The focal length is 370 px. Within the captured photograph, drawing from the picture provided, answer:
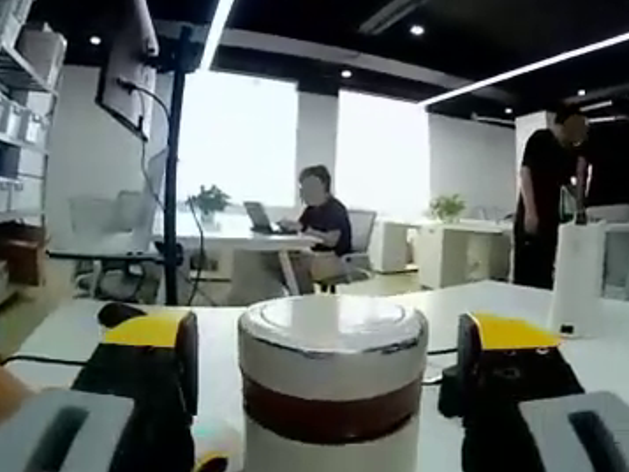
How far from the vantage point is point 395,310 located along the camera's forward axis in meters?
0.118

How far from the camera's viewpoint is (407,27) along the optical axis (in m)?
3.394

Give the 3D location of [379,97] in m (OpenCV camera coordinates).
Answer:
(0.965, -2.007, 5.109)

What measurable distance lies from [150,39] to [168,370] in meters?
1.050

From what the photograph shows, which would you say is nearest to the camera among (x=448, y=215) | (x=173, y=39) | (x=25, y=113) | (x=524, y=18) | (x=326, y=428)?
(x=326, y=428)

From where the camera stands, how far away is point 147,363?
0.271ft

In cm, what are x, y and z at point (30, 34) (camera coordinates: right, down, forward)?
(-263.2, -160.7, 225.7)

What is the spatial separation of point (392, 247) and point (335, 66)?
8.494ft

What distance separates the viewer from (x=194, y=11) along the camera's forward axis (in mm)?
3089

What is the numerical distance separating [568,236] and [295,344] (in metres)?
0.668

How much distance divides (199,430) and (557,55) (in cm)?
459.9

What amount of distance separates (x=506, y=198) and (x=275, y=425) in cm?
672.4

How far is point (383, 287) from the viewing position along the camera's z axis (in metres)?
3.986

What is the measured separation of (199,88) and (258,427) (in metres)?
4.741

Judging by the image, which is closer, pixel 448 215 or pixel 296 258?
pixel 296 258

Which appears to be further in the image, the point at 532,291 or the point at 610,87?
the point at 610,87

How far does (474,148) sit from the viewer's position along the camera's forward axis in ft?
18.617

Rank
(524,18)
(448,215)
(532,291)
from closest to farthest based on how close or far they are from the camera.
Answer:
(532,291) < (524,18) < (448,215)

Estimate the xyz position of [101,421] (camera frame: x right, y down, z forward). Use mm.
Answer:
(-42, 40, 59)

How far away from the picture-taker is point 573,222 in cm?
58.9

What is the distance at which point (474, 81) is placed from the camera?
4262 millimetres

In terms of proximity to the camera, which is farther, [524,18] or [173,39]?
[173,39]

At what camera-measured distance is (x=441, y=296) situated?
0.964m
